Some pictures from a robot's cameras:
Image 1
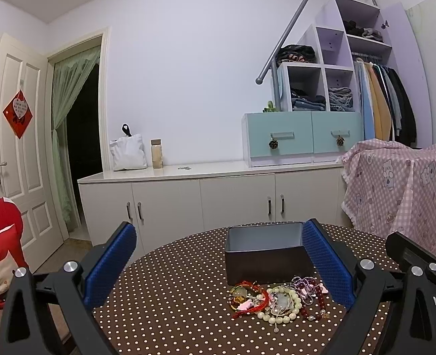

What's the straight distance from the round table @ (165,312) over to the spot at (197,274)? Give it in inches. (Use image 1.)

4.1

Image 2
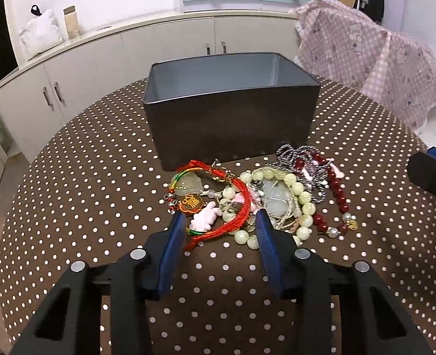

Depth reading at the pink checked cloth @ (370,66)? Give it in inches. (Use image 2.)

19.9

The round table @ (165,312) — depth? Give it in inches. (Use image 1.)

9.7

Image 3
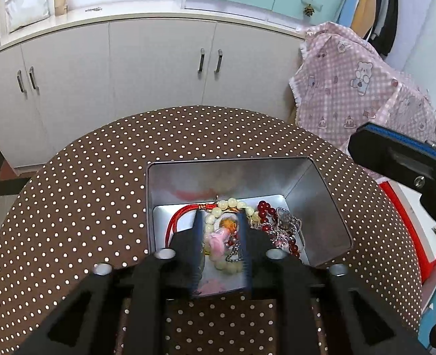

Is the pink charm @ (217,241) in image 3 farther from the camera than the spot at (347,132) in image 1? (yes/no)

No.

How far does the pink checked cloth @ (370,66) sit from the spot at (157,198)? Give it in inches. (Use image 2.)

31.0

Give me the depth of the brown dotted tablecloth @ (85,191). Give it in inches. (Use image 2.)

6.5

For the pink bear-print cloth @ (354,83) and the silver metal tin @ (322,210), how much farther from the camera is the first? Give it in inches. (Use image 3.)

17.0

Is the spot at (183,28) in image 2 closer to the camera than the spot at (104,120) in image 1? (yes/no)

Yes.

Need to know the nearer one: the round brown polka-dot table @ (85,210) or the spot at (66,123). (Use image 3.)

round brown polka-dot table @ (85,210)

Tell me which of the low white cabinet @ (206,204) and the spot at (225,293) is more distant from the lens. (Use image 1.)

low white cabinet @ (206,204)

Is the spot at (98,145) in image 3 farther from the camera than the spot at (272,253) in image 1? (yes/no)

No.

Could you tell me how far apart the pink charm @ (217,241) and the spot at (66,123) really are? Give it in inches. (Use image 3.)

34.8

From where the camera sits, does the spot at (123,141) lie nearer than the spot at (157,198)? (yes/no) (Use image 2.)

No.

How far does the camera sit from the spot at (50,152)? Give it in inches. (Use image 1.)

63.8

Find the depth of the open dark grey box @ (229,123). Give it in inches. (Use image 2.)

6.0

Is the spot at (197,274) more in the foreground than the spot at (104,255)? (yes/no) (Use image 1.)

No.

